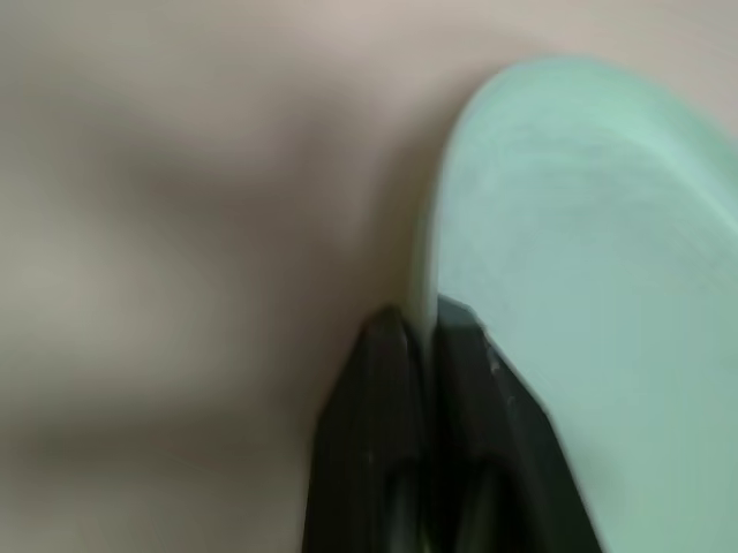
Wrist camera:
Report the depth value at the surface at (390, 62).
approx. 0.120 m
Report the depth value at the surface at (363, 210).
approx. 0.109 m
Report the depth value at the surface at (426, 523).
approx. 0.068 m
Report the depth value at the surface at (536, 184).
approx. 0.136 m
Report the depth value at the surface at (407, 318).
approx. 0.083 m
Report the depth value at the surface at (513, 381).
approx. 0.068 m
